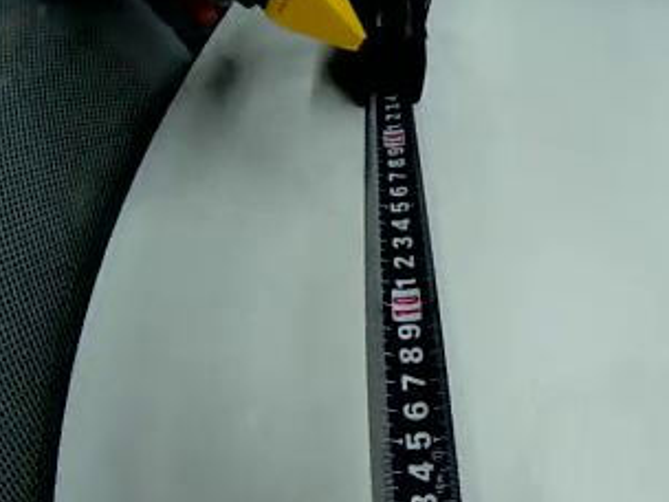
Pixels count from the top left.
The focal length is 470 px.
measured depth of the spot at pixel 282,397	163 millimetres
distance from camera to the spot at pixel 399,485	123 millimetres
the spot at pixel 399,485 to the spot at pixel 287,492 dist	42 millimetres
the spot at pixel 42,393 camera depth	199 millimetres
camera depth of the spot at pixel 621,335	153 millimetres
